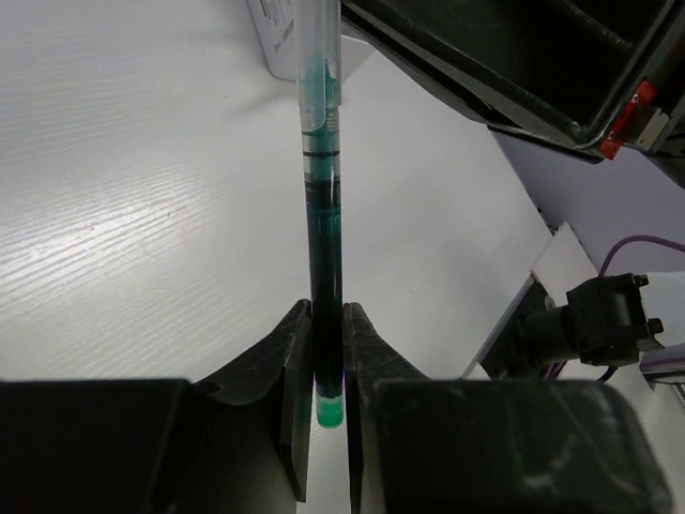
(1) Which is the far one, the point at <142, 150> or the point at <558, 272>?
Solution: The point at <558, 272>.
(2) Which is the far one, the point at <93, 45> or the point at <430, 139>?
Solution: The point at <430, 139>.
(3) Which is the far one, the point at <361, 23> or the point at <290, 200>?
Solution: The point at <290, 200>.
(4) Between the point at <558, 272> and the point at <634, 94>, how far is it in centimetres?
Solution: 58.7 cm.
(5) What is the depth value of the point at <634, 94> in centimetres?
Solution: 10.5 cm.
